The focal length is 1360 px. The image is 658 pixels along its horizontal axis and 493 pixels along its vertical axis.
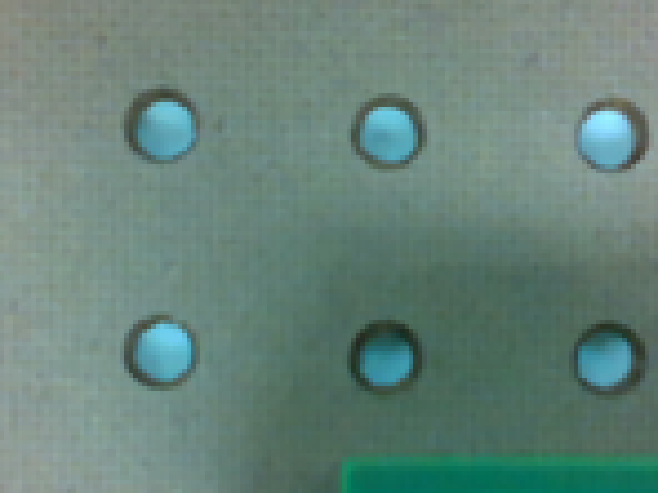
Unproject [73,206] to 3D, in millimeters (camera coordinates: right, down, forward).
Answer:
(-28, -4, 147)

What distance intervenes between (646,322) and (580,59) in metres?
0.030

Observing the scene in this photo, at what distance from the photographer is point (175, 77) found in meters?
0.148

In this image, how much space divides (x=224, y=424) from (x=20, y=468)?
2.2 cm

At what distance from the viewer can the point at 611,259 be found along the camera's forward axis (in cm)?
15.0

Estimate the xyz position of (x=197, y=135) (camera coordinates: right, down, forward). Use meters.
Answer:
(-0.014, -0.012, 0.148)

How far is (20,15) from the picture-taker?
147 mm

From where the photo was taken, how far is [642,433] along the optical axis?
150 mm

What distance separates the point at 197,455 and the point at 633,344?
0.049 metres

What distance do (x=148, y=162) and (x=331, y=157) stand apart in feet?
0.065

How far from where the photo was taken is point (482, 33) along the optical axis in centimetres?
15.0

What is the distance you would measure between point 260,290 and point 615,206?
4.0 centimetres

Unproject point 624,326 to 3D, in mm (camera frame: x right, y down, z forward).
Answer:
(32, 9, 149)

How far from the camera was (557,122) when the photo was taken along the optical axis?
0.491 feet

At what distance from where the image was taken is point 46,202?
0.483 ft

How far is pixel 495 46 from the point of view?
150 millimetres

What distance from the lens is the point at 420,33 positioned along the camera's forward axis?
0.149m
